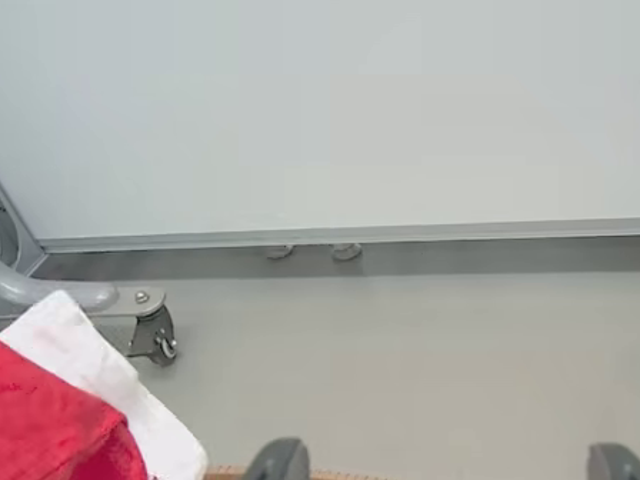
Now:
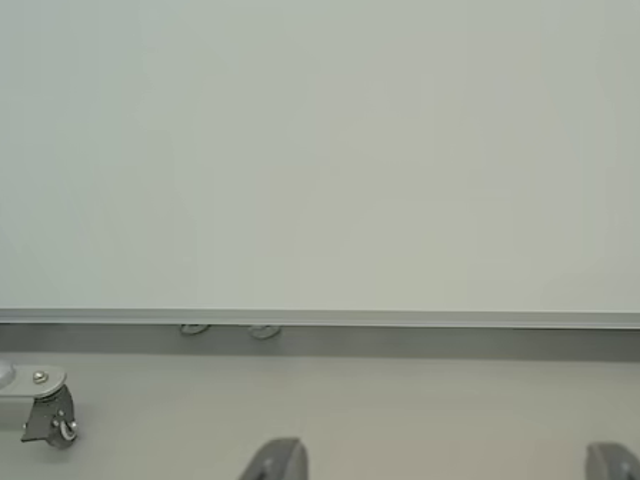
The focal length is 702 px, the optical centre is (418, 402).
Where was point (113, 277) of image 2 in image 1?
[203, 201]
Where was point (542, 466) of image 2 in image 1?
[627, 371]
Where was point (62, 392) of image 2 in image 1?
[162, 311]
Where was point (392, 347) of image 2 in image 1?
[472, 264]
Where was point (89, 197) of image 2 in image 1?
[180, 120]
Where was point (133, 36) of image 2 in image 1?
out of view
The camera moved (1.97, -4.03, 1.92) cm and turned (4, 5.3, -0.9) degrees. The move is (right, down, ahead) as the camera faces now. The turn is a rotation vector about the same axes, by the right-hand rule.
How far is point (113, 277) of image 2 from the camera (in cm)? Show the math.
Same point in image 1: (203, 201)
Lens distortion: small
Corrected for the turn = (203, 201) rotated by (-4, -5.3, 0.9) degrees = (137, 244)
Disparity in y = 244 - 277 = -33 px
Pixels from centre = 244 - 402 = -158 px
Depth = (focal length * move down - pixels from centre * move ahead) / disparity = (702 * (-4.03) - (-158) * 1.92) / (-33) = (-2829.06 - (-303.36)) / (-33) = -2525.7 / (-33) = 76.5 cm
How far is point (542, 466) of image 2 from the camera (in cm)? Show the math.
Same point in image 1: (627, 371)
Lens distortion: small
Corrected for the turn = (627, 371) rotated by (-4, -5.3, 0.9) degrees = (558, 423)
Disparity in y = 423 - 466 = -43 px
Pixels from centre = 423 - 402 = 21 px
Depth = (focal length * move down - pixels from centre * move ahead) / disparity = (702 * (-4.03) - 21 * 1.92) / (-43) = (-2829.06 - 40.32) / (-43) = -2869.38 / (-43) = 66.7 cm
